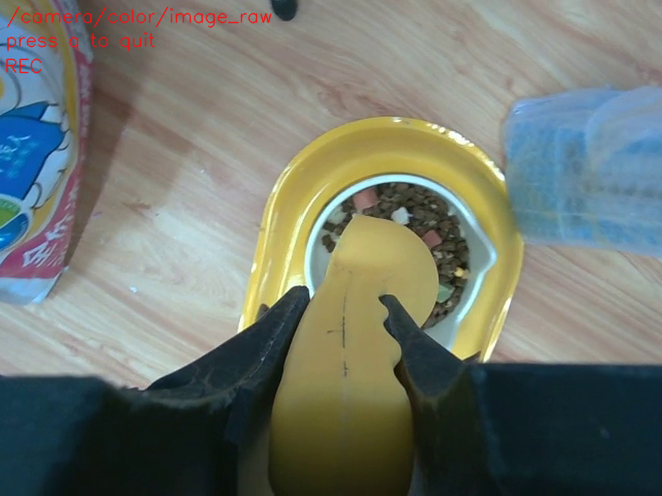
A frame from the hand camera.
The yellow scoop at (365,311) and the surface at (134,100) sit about 322 mm from each other.
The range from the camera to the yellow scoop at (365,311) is 117 mm.
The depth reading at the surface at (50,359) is 410 mm.
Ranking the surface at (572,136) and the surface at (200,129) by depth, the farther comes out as the surface at (200,129).
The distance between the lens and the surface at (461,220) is 307 mm.
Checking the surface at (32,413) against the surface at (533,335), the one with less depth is the surface at (32,413).
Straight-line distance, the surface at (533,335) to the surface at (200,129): 324 mm.
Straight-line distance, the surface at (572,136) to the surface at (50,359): 454 mm.
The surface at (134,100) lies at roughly 360 mm from the camera.
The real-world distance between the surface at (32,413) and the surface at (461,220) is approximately 298 mm.
